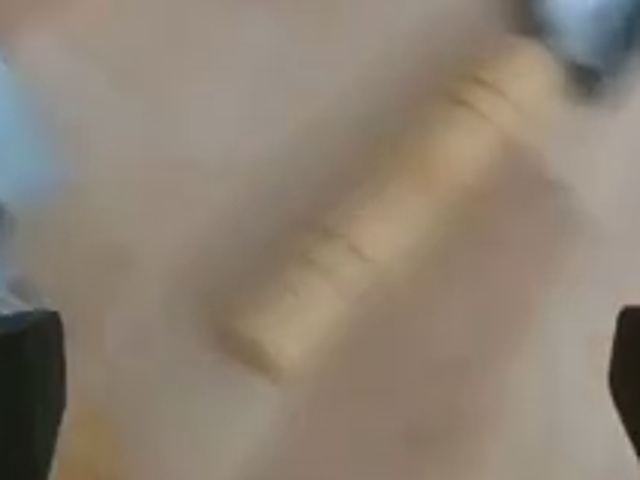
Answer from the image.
Input: The spot at pixel (363, 149) is how far from the camera? (Unit: millimeters) Leave out the unit.
Output: 219
Input: Tell me how far into the scene the spot at pixel (433, 330) sits, measured from the camera. (Unit: millimeters) Leave out the unit.
Output: 231
Input: How far would I have to move to get from the spot at pixel (43, 369) to the spot at pixel (363, 149) in a straight line? (Unit: millimeters) Leave out the unit.
Output: 128
Input: Does the spot at pixel (92, 155) fall at a range of less than 400 mm from the camera? Answer yes or no.
Output: yes
Input: Which is further into the scene, the spot at pixel (152, 285) or the spot at pixel (43, 369)?
Output: spot at pixel (152, 285)
Input: What's the distance from my viewpoint to the spot at pixel (638, 188)? (Unit: millimeters) Leave out the unit.
Output: 265
Input: Quick one: depth of the spot at pixel (58, 194)? (Unit: millimeters) Leave out the unit.
Output: 183
